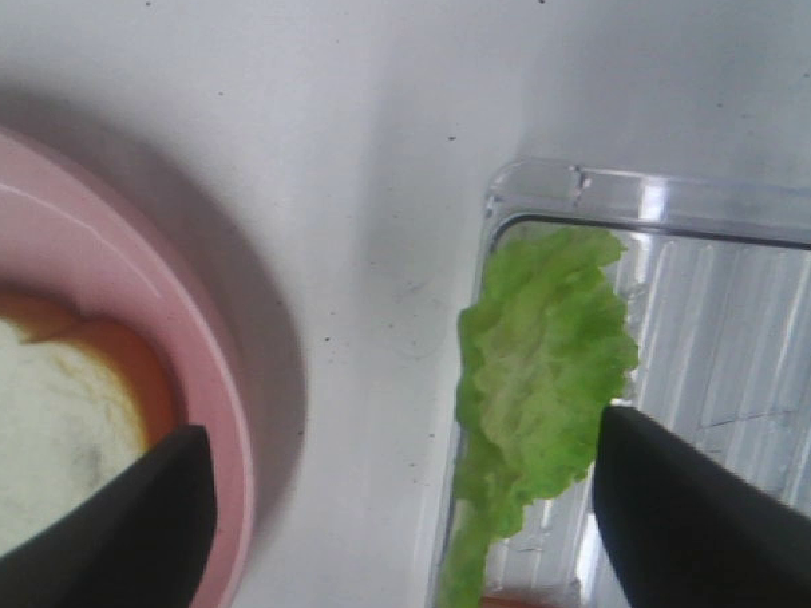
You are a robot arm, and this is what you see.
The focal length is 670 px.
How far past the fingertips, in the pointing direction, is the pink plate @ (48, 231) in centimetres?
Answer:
roughly 9.8 cm
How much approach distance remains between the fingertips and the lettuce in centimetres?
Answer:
roughly 7.8 cm
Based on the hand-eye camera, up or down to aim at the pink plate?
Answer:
up
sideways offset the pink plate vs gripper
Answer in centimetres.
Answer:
left: 10.2 cm
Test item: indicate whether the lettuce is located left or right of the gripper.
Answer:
right
